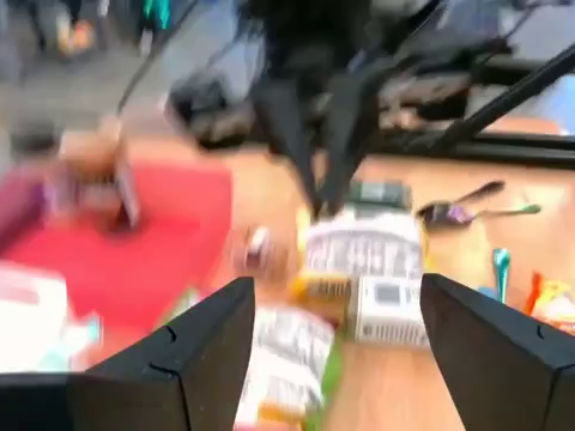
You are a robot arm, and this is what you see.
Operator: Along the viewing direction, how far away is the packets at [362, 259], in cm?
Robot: 35.3 centimetres
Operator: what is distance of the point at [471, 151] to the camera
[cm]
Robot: 55.4 centimetres
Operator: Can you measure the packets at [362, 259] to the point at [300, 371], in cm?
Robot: 12.6 centimetres
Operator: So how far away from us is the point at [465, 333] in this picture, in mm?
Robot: 81 millimetres
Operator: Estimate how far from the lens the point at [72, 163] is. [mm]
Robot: 389 millimetres
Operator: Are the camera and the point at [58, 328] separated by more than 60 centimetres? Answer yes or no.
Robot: no
